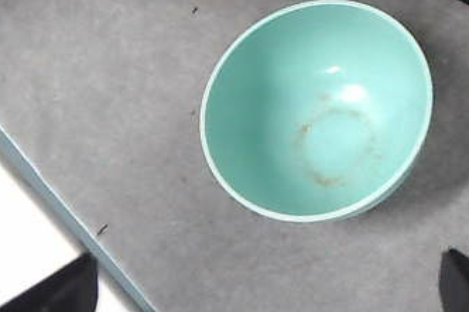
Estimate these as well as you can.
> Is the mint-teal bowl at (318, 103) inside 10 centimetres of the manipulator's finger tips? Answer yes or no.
No.
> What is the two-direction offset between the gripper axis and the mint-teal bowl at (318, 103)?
Right 2.9 centimetres, down 5.5 centimetres.
